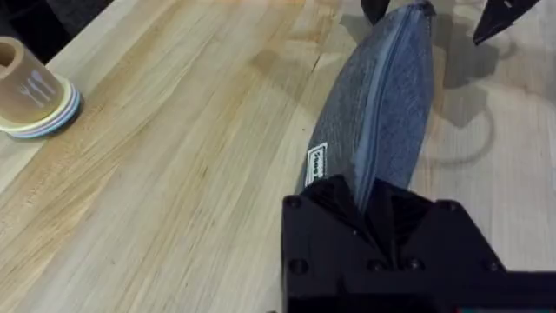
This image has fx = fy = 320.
### Is the point at <137, 127> more than 0.2 m from where the picture was taken?
Yes.

### From this vantage point, how far off is the point at <60, 90>? A rough figure will do.
0.32 m, roughly.

### From the point at <486, 186>, how far is the point at <138, 20>? A rough figure will do.
About 0.45 m, straight-line.

### How far away does the point at <109, 253> sit from the point where this was shot? A rough figure will do.
Looks like 0.25 m.

